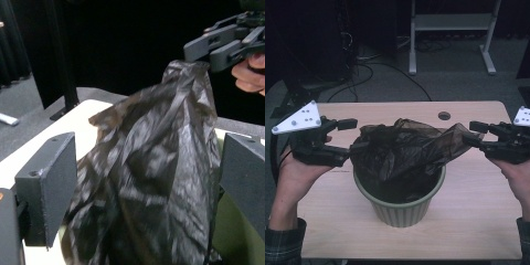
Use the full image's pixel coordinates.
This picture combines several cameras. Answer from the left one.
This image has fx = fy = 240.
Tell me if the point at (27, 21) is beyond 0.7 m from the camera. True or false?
True
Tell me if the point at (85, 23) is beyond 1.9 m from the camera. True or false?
False
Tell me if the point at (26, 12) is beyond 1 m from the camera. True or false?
True
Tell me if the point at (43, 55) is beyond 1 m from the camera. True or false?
True
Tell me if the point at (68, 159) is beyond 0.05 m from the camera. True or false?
True
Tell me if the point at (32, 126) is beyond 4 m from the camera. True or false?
False
